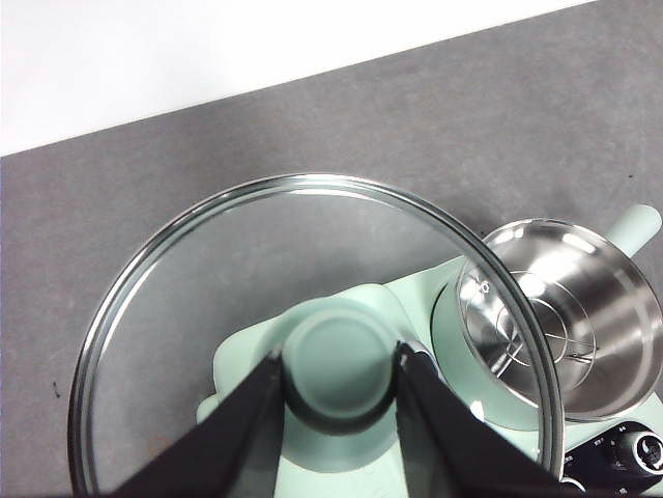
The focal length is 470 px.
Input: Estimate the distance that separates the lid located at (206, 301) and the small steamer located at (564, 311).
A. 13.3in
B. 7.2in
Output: A. 13.3in
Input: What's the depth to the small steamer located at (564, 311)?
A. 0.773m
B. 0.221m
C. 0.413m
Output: C. 0.413m
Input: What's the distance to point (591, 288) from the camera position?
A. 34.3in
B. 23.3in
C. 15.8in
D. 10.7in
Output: C. 15.8in
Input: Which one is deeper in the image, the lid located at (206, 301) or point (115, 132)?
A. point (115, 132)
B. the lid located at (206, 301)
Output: A. point (115, 132)
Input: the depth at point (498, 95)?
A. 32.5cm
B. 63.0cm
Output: B. 63.0cm
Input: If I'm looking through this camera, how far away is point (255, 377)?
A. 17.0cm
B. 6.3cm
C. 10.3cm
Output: C. 10.3cm
